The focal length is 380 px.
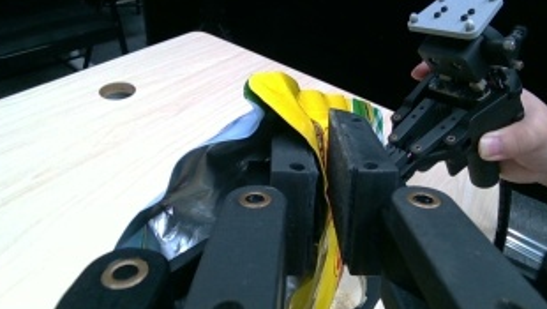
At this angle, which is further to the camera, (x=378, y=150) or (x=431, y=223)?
(x=378, y=150)

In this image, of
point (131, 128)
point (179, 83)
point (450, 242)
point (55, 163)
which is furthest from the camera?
point (179, 83)

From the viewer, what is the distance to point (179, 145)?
1.583 feet

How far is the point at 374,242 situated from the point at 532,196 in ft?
5.164

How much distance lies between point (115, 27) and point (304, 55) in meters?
0.639

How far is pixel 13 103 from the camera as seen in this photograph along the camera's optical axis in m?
0.517

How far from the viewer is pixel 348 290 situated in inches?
10.75

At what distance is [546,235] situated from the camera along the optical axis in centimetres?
126.9

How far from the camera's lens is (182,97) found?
56.6 centimetres

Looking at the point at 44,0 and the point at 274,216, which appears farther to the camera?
the point at 44,0

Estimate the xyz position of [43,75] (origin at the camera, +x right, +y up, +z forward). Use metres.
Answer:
(-0.940, 0.326, 1.592)

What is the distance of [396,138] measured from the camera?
0.937ft

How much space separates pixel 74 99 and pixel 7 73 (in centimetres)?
72.1

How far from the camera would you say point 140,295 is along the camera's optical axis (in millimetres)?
56

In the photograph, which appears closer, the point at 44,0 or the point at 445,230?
the point at 445,230

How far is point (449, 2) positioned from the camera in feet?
0.858

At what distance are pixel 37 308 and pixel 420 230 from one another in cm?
34.3

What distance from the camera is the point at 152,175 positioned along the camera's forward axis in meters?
0.437

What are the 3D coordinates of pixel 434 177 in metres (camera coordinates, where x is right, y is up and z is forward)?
(0.207, -0.029, 0.482)

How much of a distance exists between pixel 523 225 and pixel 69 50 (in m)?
1.590

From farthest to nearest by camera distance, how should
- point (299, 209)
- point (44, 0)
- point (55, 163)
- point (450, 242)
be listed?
1. point (44, 0)
2. point (55, 163)
3. point (299, 209)
4. point (450, 242)

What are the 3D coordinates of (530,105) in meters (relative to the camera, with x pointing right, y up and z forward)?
(0.200, 0.038, 0.286)

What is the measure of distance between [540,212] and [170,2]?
1683 mm
